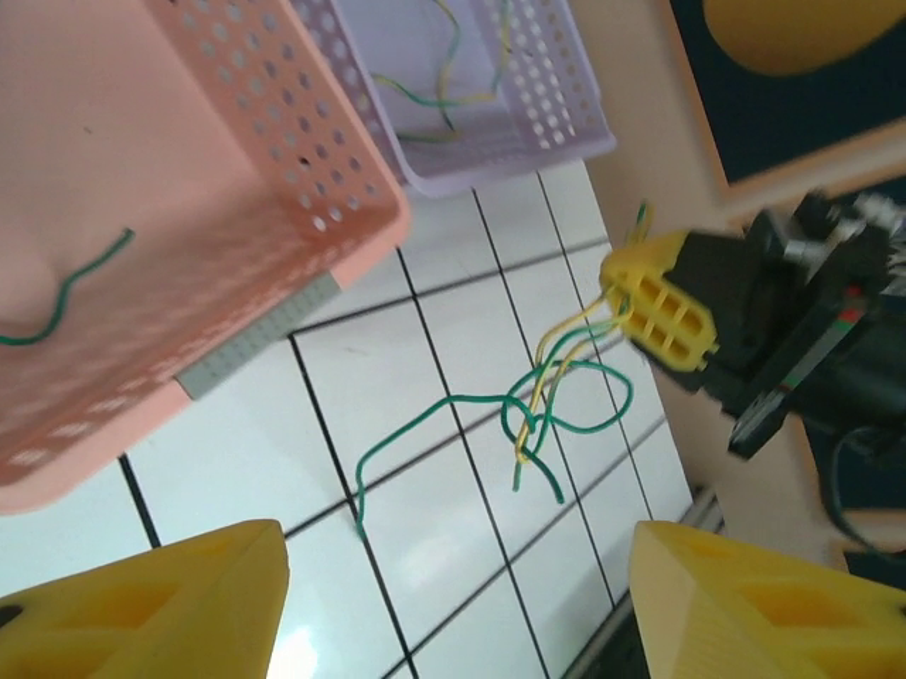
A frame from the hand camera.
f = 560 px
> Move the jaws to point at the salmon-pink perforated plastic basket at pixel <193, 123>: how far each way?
left by 13.9 centimetres, up by 4.5 centimetres
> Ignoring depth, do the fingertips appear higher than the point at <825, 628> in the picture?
yes
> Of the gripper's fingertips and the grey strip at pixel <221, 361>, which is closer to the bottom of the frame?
the gripper's fingertips
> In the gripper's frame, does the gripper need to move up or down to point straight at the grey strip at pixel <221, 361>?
down
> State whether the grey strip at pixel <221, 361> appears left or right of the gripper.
left
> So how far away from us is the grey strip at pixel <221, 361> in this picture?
20.1 centimetres
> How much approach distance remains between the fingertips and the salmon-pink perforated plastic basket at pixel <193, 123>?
24.7 centimetres
